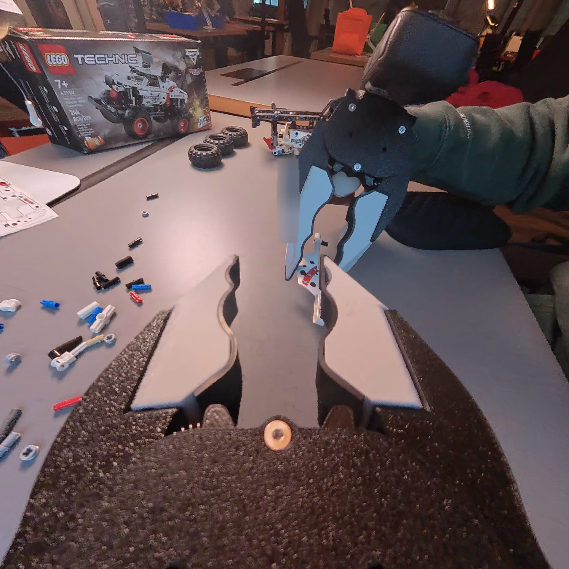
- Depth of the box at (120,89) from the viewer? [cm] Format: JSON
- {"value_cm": 39.6}
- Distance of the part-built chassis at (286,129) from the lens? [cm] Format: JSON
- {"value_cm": 48.4}
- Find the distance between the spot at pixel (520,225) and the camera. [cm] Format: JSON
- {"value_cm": 173.6}
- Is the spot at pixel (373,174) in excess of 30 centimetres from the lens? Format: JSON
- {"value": false}
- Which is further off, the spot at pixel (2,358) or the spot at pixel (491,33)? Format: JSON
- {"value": "spot at pixel (491,33)"}
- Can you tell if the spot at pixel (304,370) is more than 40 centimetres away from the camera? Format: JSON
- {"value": false}
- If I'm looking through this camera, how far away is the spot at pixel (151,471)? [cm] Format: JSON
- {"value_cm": 4.7}
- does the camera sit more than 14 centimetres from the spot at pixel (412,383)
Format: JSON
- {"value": false}
